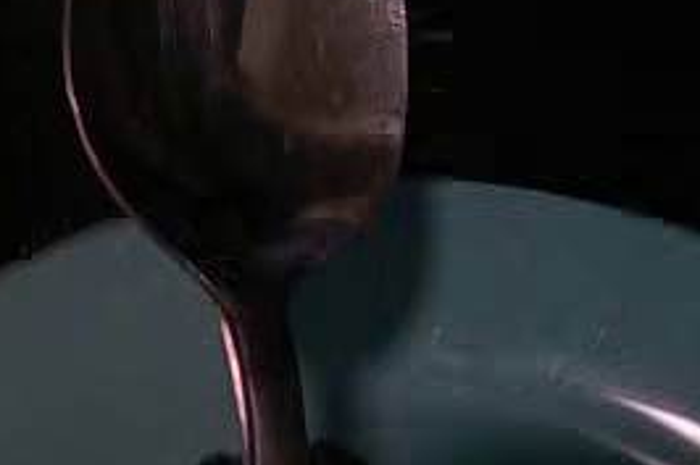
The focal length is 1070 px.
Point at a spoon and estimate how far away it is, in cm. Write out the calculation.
Pixel: (301, 135)
Edge pixels: (82, 133), (401, 133)
Span in the image = 401 − 82 = 319 px
Physical span ≈ 3.4 cm
Distance from the camera = focal length × physical span / span in the image = 1070 × 3.4 / 319 = 11.4 cm
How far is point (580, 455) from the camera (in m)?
0.153
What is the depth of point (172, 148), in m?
0.110
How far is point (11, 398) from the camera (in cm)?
15.6
